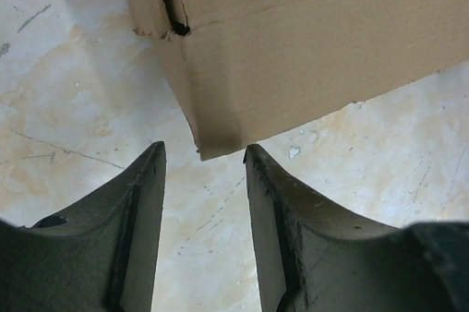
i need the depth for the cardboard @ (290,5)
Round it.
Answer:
14 cm
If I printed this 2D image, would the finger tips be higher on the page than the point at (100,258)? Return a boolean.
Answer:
true
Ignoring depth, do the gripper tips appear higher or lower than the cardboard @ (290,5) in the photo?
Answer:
lower
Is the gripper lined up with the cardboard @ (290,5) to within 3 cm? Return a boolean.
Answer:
false
